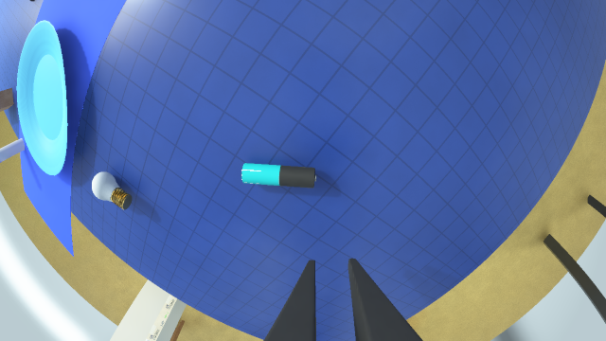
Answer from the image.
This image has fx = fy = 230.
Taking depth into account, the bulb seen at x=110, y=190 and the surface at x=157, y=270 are 0.129 m apart.
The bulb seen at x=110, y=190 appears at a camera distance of 0.159 m.
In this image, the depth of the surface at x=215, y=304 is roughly 0.245 m.
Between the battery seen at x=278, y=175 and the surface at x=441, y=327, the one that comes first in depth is the battery seen at x=278, y=175.
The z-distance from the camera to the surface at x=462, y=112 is 0.137 m.
